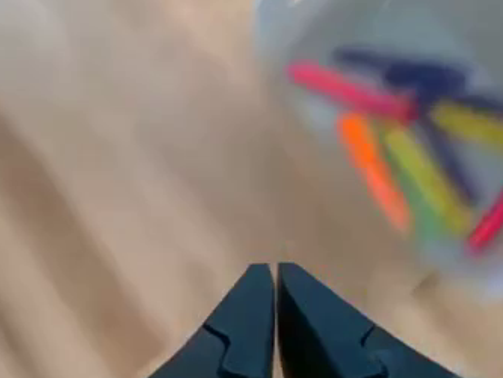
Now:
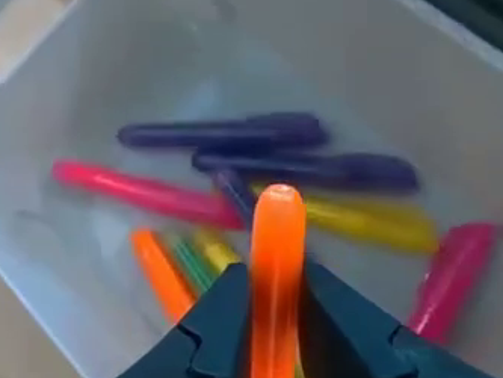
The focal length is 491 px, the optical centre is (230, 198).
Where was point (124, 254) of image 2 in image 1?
[329, 131]
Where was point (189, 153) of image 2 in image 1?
[381, 71]
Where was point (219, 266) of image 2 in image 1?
[397, 146]
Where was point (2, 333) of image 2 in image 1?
[232, 170]
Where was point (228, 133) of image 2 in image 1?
[410, 67]
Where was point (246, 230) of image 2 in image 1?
[416, 128]
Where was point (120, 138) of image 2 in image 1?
[334, 54]
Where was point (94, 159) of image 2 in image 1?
[312, 66]
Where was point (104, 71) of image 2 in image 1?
[335, 9]
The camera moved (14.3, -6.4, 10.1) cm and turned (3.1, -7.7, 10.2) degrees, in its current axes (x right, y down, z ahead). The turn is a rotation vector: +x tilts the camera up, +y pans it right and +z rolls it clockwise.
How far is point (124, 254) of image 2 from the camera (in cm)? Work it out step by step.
Match in image 1: (329, 131)
Lens distortion: small
With the camera's turn undone = (329, 131) rotated by (-3.1, 7.7, -10.2) degrees = (387, 133)
Parallax in x = 387 - 124 = 263 px
Pixels from centre = 387 - 230 = 157 px
Depth = (focal length * move right - pixels from centre * move ahead) / parallax = (491 * 14.3 - 157 * 10.1) / 263 = (7021.3 - 1585.7) / 263 = 5435.6 / 263 = 20.7 cm
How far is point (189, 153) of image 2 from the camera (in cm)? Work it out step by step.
Match in image 1: (381, 71)
Lens distortion: small
With the camera's turn undone = (381, 71) rotated by (-3.1, 7.7, -10.2) degrees = (430, 62)
Parallax in x = 430 - 189 = 241 px
Pixels from centre = 430 - 230 = 200 px
Depth = (focal length * move right - pixels from centre * move ahead) / parallax = (491 * 14.3 - 200 * 10.1) / 241 = (7021.3 - 2020) / 241 = 5001.3 / 241 = 20.8 cm
